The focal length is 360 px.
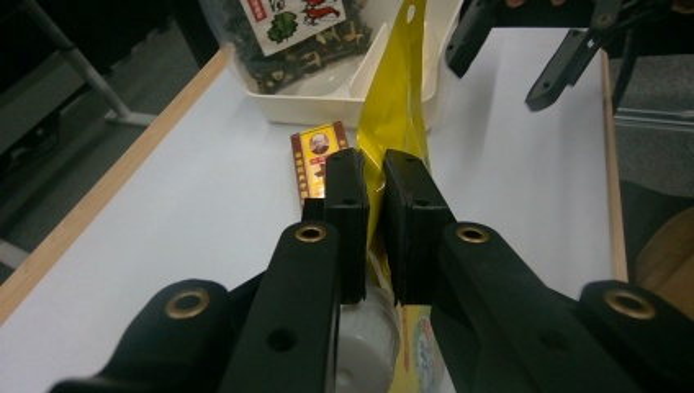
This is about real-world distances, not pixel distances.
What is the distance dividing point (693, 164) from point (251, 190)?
134.6cm

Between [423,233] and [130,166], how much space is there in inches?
19.25

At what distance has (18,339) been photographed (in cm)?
32.7

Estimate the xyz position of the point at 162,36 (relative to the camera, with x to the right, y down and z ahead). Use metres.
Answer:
(-1.216, -1.057, 2.328)

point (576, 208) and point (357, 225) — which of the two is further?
point (576, 208)

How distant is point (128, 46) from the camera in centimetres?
211.3

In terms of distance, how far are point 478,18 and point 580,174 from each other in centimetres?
19.3

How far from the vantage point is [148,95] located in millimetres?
1878

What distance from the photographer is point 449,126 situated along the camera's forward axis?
0.386 m

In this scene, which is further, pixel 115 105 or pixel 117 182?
pixel 115 105

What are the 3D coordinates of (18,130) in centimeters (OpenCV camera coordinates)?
(-128.6, -26.2, 138.2)

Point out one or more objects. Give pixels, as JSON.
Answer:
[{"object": "thin yellow film", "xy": [401, 105]}]

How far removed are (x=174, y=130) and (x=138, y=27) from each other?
2176 millimetres

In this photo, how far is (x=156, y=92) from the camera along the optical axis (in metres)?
1.888

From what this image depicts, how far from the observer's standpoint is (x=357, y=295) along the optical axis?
84 mm

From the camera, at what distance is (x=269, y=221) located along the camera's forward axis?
1.165 feet

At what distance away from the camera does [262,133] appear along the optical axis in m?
0.441

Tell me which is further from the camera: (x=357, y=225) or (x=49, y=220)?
(x=49, y=220)
